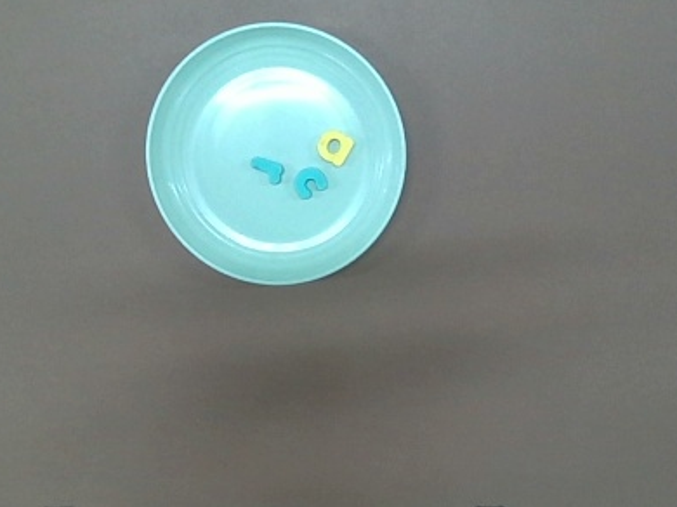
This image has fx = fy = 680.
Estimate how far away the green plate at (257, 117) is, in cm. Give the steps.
True size ≈ 19.7 cm
Edges: (276, 23), (276, 283)
Apparent size = 283 - 23 = 260 px
Depth = focal length · true size / apparent size = 680 · 19.7 / 260 = 51.5 cm
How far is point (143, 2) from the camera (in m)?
0.511
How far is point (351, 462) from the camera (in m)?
0.588
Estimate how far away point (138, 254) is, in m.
0.552
